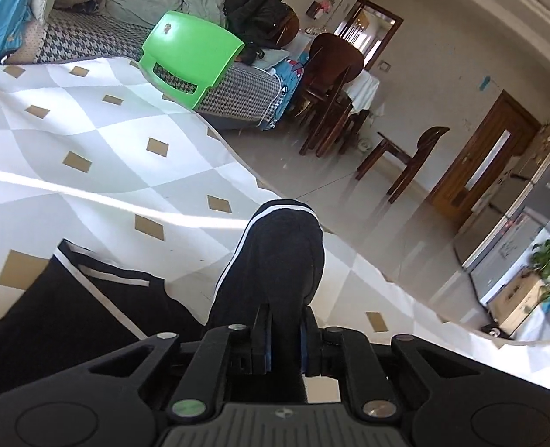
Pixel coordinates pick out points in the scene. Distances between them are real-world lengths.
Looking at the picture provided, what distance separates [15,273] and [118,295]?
4.07 inches

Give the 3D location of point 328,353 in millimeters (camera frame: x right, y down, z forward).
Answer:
(16, 39, 91)

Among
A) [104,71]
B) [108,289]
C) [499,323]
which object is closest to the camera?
[108,289]

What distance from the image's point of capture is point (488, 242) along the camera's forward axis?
7.307 ft

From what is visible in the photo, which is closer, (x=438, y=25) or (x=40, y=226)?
(x=40, y=226)

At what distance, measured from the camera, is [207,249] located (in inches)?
17.86

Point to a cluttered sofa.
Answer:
(106, 16)

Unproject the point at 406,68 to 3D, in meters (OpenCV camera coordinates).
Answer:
(1.757, -2.110, 3.787)

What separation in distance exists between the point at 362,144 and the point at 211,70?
3.466m

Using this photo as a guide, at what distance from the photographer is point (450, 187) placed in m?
4.166

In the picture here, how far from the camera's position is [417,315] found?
61.8cm

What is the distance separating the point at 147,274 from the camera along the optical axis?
30.3 centimetres

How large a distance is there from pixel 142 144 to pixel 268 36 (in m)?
1.638

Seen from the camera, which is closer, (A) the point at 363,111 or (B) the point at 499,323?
(B) the point at 499,323

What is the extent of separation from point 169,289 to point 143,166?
305mm

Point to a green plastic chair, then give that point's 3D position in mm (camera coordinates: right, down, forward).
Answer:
(189, 56), at (-233, -457, 782)

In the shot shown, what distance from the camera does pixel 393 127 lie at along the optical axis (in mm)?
4091

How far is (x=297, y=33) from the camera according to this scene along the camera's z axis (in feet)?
6.776

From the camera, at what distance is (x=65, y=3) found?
73.8 cm
